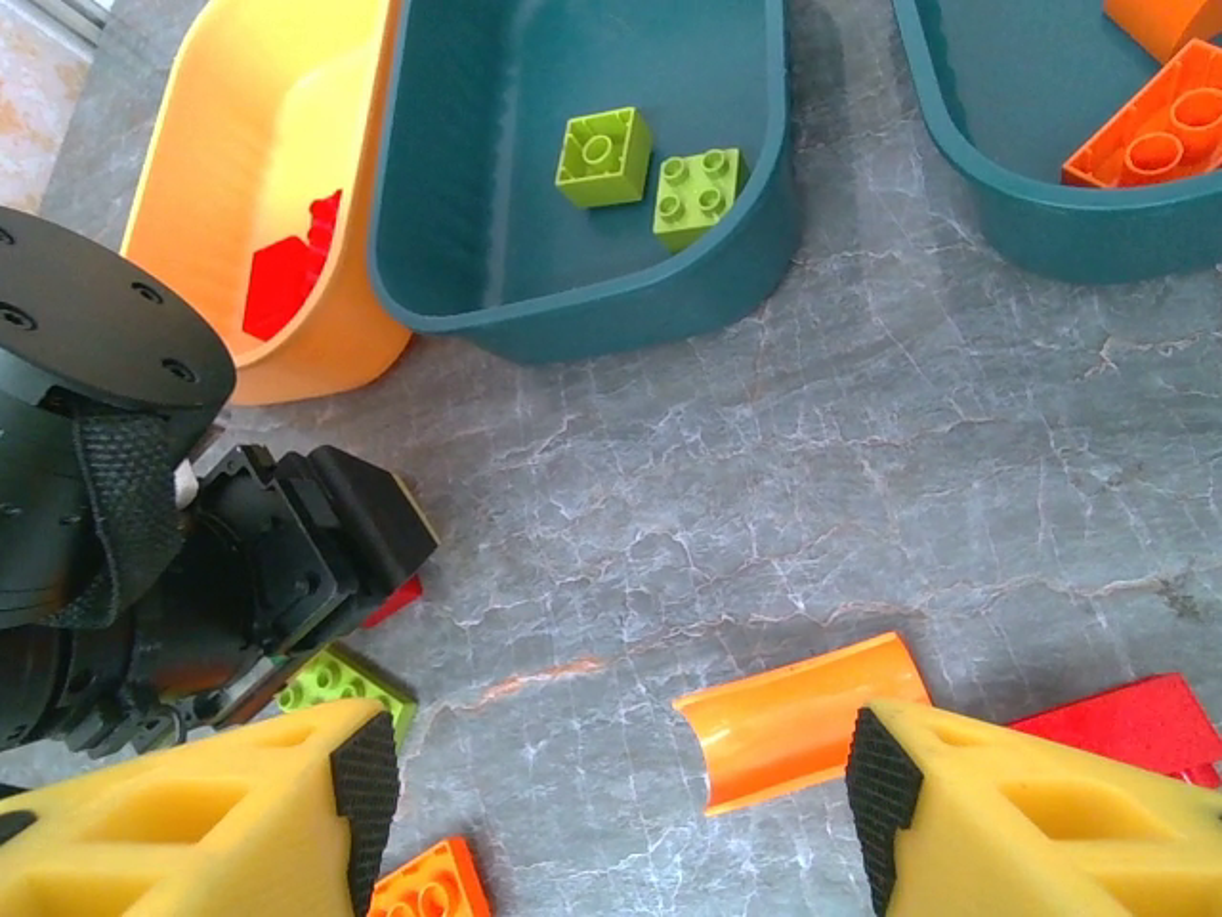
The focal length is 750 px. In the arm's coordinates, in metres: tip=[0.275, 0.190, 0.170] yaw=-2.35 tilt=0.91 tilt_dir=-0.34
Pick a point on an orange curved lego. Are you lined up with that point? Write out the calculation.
Orange curved lego: at (802, 717)
Going straight down, the gripper lands at: (867, 722)
Offset right in the image ≈ -0.013 m
Offset up in the image ≈ 0.001 m
Image right, in the arm's axes = (cos(yaw), sin(yaw)) = (cos(-2.35), sin(-2.35)) = (-0.703, -0.711)
Image up, in the arm's axes = (-sin(yaw), cos(yaw)) = (0.711, -0.703)
Move = offset right × image right + offset up × image up = -0.013 × (-0.703, -0.711) + 0.001 × (0.711, -0.703) = (0.010, 0.009) m
Goal = tip + move = (0.275, 0.190) + (0.010, 0.009) = (0.285, 0.199) m
Length of the move = √(0.010² + 0.009²) = 0.013 m
Lined up (within 0.02 m)? 0.013 < 0.02, so yes
